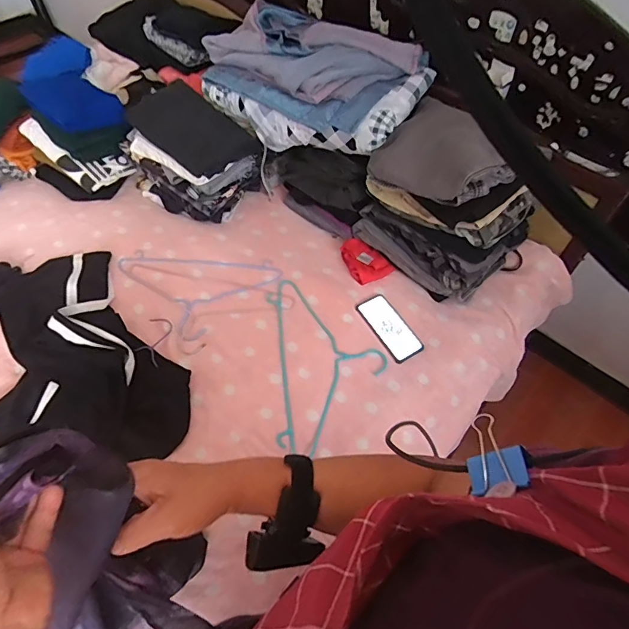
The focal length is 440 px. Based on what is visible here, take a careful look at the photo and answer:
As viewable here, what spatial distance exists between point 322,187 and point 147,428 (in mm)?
672

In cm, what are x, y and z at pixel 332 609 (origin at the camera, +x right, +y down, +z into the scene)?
(1.2, 18.4, 28.7)

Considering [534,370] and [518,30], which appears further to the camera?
[534,370]

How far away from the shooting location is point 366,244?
3.527ft

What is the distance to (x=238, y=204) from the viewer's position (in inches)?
47.63

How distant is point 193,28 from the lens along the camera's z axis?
136.5cm

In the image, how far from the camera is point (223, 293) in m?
1.03

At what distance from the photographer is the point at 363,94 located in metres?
0.91

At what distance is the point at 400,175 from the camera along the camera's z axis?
0.88 metres

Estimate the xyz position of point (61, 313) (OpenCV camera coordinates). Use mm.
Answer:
(-514, -4, 921)

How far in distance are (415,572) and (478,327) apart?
816 mm

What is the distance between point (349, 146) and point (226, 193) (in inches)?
13.36

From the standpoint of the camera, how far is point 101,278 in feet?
3.40

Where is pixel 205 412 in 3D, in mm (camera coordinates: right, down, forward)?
(-212, 189, 883)

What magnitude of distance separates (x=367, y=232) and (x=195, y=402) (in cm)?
54.7

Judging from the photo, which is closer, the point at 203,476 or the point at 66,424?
the point at 203,476

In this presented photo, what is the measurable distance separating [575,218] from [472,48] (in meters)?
0.48

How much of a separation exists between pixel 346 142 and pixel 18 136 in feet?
3.04

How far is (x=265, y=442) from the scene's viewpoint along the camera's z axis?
0.85 metres

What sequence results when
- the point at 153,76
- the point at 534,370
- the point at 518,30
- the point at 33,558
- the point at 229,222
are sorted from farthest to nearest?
the point at 534,370 → the point at 153,76 → the point at 229,222 → the point at 518,30 → the point at 33,558

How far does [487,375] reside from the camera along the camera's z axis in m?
0.97

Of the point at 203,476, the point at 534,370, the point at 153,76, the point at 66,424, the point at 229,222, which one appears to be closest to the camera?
the point at 203,476

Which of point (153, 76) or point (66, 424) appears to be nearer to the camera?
point (66, 424)
